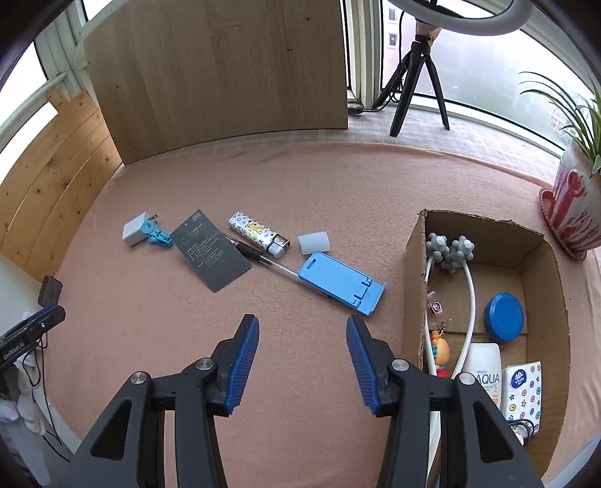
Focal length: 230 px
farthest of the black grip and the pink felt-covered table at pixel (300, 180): The pink felt-covered table.
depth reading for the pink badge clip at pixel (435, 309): 17.9 cm.
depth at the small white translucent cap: 23.0 cm.
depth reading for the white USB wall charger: 26.6 cm.
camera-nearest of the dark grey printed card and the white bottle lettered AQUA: The white bottle lettered AQUA.
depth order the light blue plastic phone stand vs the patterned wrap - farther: The patterned wrap.
